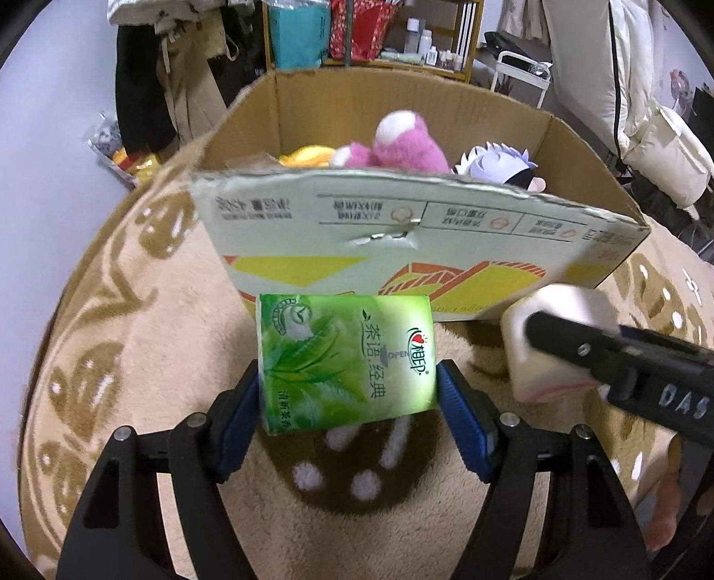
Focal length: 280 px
If I'm looking through this camera, how far away is the open cardboard box at (402, 239)? (Unit: centimeters)
Answer:
10.4 centimeters
What's the range from the camera to the green tissue pack at (345, 362)? (Unit: centimeters)
Answer:
10.0 centimeters
How far is the yellow plush at (307, 156) from me, looking through this camera? (Unit: centimeters)
Answer:
17.0 centimeters
Which is farther out, the point at (230, 124) or the point at (245, 411)?
Answer:
the point at (230, 124)
Could you tell me how far apart the open cardboard box at (402, 239) and the block at (537, 378) really are? (Unit: centimeters)
Answer:
9.5 centimeters
The block at (537, 378) — depth? (Unit: centimeters)
Answer:
11.1 centimeters
Tell me how far into the scene the point at (121, 277) sits, measured from the camera. (Unit: centimeters)
Answer:
19.5 centimeters
